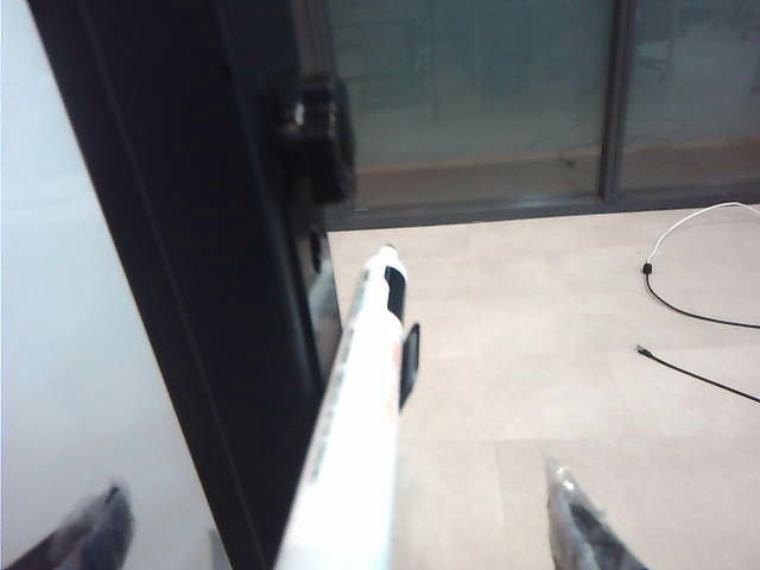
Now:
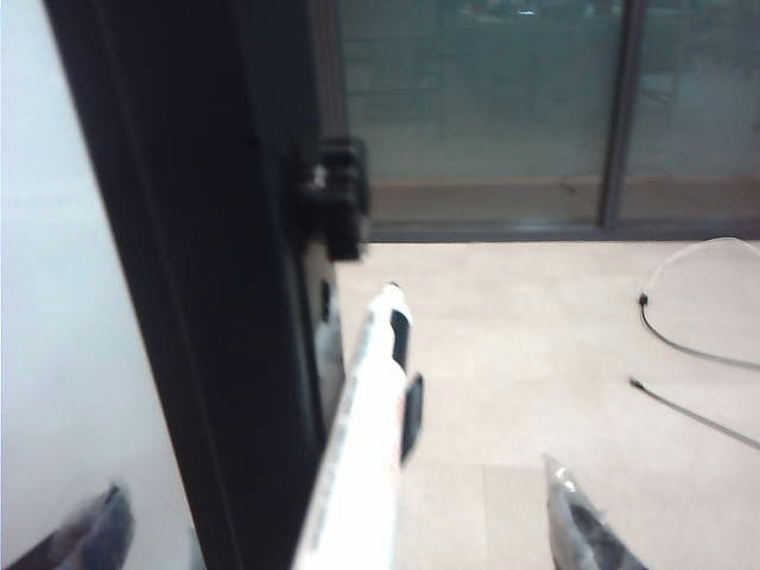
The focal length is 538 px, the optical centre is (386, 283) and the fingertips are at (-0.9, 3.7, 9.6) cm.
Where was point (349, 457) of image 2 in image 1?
[347, 397]
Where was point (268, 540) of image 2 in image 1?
[276, 490]
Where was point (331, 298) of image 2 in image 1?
[322, 250]
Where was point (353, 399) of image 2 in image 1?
[350, 348]
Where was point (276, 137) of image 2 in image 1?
[250, 72]
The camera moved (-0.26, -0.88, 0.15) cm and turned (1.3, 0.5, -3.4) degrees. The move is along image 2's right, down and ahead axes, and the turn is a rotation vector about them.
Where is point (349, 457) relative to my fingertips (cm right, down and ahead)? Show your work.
Same point in image 1: (347, 397)
Lens distortion: small
Without the rotation = (347, 397) rotated by (-1.3, -0.5, 3.4) degrees = (335, 407)
Shift in y = 407 - 457 = -50 px
Pixels from centre = 407 - 283 = 124 px
Depth = (focal length * move down - pixels from centre * move ahead) / shift = (538 * (-0.88) - 124 * 0.15) / (-50) = (-473.44 - 18.6) / (-50) = -492.04 / (-50) = 9.8 cm
Right of the camera = (x - centre x) * depth / focal length = (349 - 386) * 9.8 / 538 = -0.7 cm
Down from the camera = (y - centre y) * depth / focal length = (457 - 283) * 9.8 / 538 = 3.2 cm
Offset = (right, down, depth) - fingertips = (-0.7, 3.2, 9.8) - (-0.9, 3.7, 9.6) = (0.2, -0.5, 0.2) cm
Is that point where the fingertips would close? maybe
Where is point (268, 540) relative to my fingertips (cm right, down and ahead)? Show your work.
Same point in image 1: (276, 490)
Lens distortion: small
Without the rotation = (276, 490) rotated by (-1.3, -0.5, 3.4) degrees = (258, 497)
Shift in y = 497 - 540 = -43 px
Pixels from centre = 497 - 283 = 214 px
Depth = (focal length * move down - pixels from centre * move ahead) / shift = (538 * (-0.88) - 214 * 0.15) / (-43) = (-473.44 - 32.1) / (-43) = -505.54 / (-43) = 11.8 cm
Right of the camera = (x - centre x) * depth / focal length = (268 - 386) * 11.8 / 538 = -2.6 cm
Down from the camera = (y - centre y) * depth / focal length = (540 - 283) * 11.8 / 538 = 5.6 cm
Offset = (right, down, depth) - fingertips = (-2.6, 5.6, 11.8) - (-0.9, 3.7, 9.6) = (-1.7, 1.9, 2.2) cm
Is that point where the fingertips would close? no
